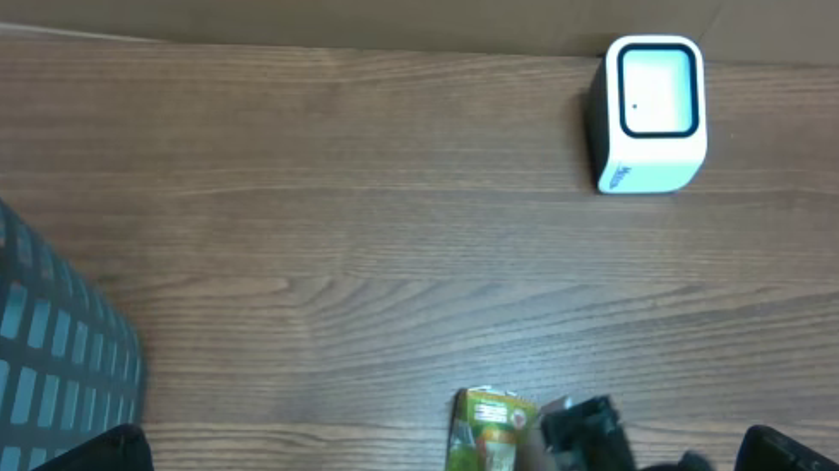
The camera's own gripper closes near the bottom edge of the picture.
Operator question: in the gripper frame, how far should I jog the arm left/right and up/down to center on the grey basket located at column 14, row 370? 7.8 in to the left, 3.5 in down
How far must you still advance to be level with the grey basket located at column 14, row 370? ~5.5 in
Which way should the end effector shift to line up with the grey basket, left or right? left
